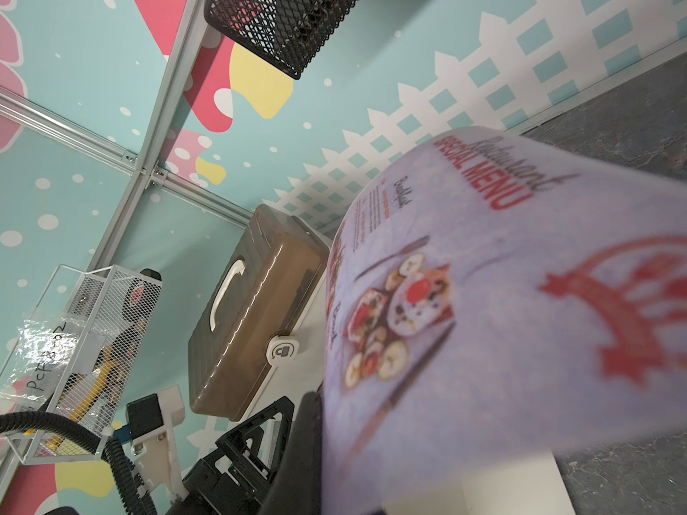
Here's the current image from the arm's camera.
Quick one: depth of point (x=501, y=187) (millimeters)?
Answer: About 82 mm from the camera.
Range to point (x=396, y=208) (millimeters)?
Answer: 101 mm or so.
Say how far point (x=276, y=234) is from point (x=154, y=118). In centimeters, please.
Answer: approx 30.0 cm
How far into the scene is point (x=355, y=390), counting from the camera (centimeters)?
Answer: Depth: 7.1 cm.
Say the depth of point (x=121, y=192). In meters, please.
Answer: I'd say 0.600 m.
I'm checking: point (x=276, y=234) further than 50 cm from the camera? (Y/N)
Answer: N
